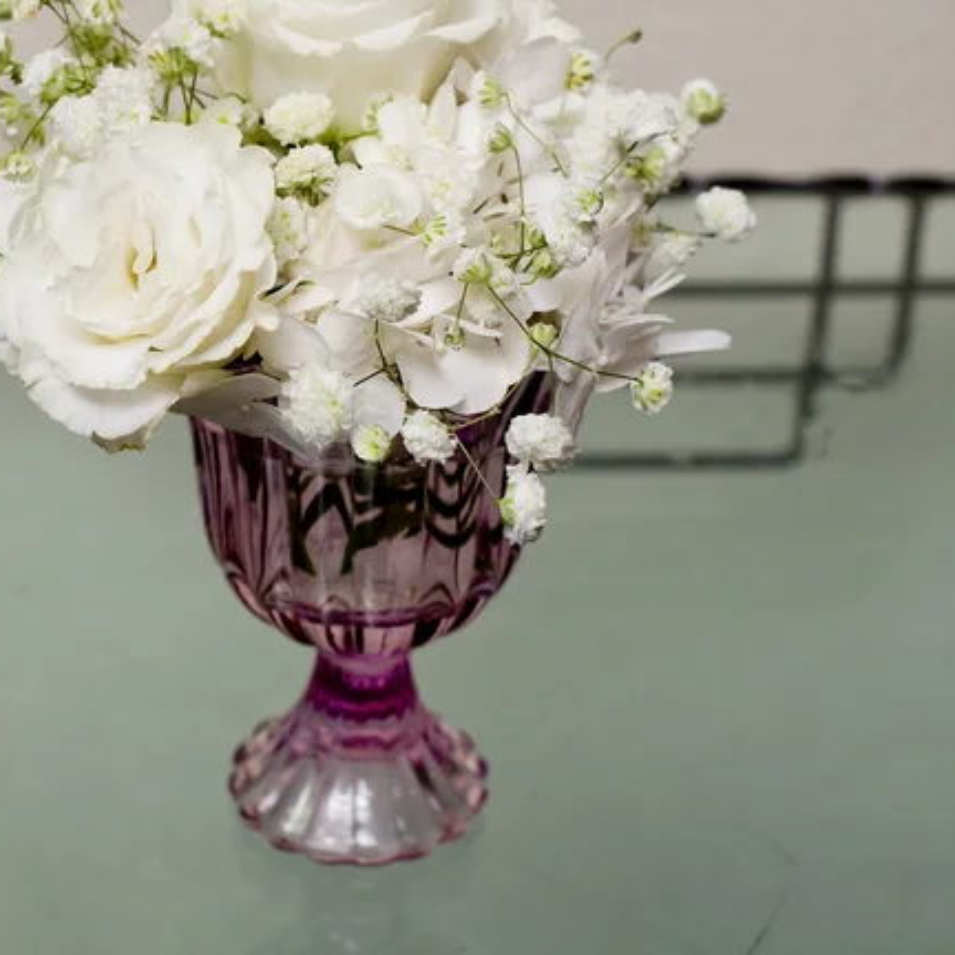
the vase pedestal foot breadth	59mm
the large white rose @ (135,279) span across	66mm
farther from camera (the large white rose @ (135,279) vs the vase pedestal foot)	the vase pedestal foot
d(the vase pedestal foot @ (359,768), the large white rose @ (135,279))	151mm
